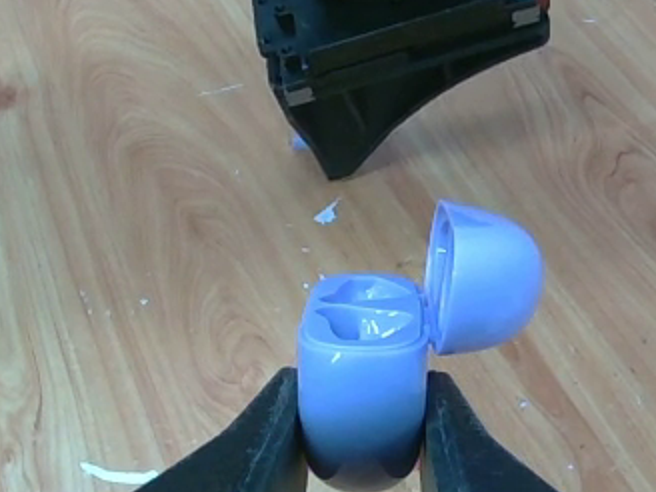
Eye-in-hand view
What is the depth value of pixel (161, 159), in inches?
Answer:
14.6
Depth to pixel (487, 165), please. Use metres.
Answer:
0.362
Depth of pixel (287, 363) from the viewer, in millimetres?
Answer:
308
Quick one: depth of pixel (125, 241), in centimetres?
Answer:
34.5
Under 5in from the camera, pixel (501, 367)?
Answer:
no
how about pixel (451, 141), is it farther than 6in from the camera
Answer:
yes
